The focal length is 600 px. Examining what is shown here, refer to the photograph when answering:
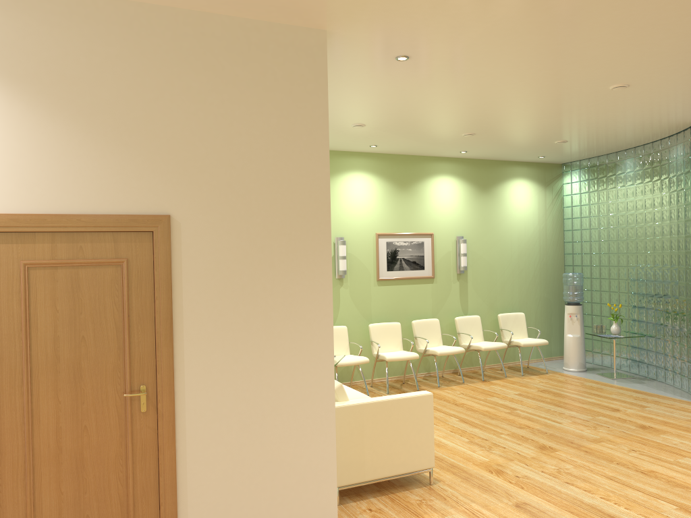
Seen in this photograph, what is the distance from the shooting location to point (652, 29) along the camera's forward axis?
13.4 feet

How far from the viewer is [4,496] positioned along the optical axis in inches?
125

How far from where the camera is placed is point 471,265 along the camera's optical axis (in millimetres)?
9464

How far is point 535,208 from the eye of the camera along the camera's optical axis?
10.0 meters

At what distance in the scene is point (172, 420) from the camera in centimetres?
350

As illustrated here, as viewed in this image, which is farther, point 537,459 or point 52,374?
point 537,459

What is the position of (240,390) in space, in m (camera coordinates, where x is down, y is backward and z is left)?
(0.81, -3.70, 0.65)

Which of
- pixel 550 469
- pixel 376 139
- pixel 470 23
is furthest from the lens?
pixel 376 139

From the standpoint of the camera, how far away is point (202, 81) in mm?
3603

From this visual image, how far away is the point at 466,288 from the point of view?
9.42 m

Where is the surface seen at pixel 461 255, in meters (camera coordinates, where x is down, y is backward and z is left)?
(-0.05, -9.23, -1.79)

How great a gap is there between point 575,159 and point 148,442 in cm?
846

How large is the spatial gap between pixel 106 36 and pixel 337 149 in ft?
16.9

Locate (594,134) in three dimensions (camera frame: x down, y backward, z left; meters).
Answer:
(-1.61, -7.73, -3.21)

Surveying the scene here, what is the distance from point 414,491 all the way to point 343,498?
22.4 inches

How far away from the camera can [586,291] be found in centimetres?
985

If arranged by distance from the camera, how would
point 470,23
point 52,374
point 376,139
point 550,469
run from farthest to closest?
point 376,139 > point 550,469 > point 470,23 > point 52,374

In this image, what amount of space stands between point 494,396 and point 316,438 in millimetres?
4365

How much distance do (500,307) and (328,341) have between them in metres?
6.33

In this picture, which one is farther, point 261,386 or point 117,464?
point 261,386

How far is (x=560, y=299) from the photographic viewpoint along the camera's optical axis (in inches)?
404

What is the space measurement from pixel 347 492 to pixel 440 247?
5163 mm

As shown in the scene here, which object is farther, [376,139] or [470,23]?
[376,139]
